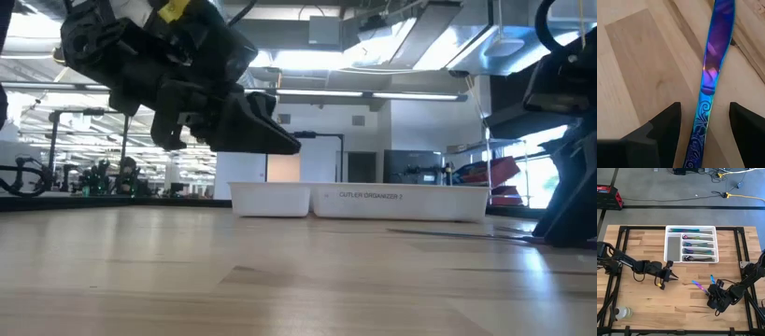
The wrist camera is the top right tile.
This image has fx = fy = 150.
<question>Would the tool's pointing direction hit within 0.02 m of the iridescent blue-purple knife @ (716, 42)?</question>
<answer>nope</answer>
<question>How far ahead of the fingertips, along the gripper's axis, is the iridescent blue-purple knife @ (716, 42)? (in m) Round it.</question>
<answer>0.03 m</answer>
